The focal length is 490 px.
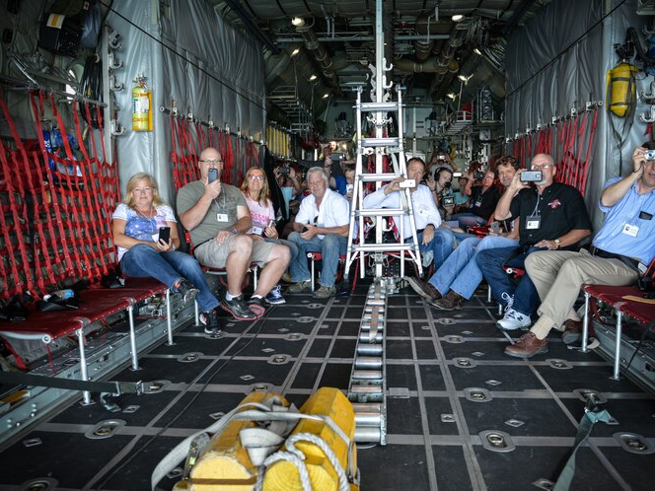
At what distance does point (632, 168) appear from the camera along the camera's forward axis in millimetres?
4495

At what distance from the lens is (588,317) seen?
3389 millimetres

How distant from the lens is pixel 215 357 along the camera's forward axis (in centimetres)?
341

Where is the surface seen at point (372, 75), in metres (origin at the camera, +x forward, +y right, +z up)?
(5.99, 0.55, 2.07)

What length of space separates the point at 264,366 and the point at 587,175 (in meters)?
3.79

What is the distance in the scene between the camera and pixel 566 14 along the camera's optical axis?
5526 mm

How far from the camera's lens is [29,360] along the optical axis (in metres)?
3.12

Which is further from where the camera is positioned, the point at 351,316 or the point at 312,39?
the point at 312,39

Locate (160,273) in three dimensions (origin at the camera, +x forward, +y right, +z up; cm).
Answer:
(371, -124, -21)

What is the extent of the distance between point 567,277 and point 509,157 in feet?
6.78

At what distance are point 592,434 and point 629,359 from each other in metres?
0.98

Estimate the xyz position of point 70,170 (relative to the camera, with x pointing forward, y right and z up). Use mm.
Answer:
(3875, -1984, 583)

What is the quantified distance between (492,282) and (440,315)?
55 centimetres

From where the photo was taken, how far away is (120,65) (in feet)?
14.6

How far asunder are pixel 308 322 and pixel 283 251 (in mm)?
904

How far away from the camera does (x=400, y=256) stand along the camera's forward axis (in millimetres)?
5296

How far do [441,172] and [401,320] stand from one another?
13.5 feet

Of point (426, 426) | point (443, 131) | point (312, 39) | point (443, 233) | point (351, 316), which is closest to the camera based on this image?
point (426, 426)

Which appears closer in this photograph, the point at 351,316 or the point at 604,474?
the point at 604,474

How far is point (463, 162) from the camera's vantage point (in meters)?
15.7

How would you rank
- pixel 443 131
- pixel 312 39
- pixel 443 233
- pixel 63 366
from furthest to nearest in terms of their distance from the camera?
1. pixel 443 131
2. pixel 312 39
3. pixel 443 233
4. pixel 63 366

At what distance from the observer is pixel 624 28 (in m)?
4.39

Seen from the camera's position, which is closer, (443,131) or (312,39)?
(312,39)
